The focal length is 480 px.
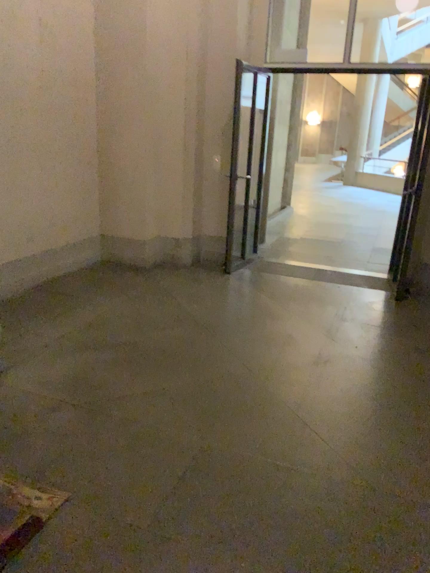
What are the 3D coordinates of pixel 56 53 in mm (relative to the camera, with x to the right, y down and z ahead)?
(-1441, -2084, 4305)

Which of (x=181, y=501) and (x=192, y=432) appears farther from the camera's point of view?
(x=192, y=432)

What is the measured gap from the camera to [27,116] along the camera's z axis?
3967 mm

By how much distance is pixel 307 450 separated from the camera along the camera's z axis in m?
2.36

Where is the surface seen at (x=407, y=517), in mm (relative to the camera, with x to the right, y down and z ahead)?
(792, 961, 1975)

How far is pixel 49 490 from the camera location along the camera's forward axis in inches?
78.9

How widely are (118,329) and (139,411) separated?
1.13m

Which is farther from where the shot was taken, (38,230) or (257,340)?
(38,230)

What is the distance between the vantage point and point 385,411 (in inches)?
107

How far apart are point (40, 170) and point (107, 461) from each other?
2926 mm

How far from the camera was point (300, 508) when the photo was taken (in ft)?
6.52

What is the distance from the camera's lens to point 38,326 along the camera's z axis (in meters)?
3.58

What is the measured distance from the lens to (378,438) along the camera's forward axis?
2.47 meters

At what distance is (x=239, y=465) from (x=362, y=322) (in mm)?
2136

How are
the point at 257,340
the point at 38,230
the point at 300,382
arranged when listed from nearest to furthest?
the point at 300,382 → the point at 257,340 → the point at 38,230

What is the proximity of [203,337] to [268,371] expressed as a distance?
2.11 ft

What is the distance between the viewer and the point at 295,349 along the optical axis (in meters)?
3.43

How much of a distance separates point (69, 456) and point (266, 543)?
38.5 inches

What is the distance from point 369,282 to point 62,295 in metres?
3.06

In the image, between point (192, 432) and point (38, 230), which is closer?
point (192, 432)

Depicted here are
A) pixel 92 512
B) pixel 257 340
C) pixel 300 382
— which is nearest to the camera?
pixel 92 512

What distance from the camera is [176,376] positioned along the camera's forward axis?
299 centimetres

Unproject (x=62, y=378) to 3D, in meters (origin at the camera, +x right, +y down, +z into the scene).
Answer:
(-0.92, 0.56, 2.88)
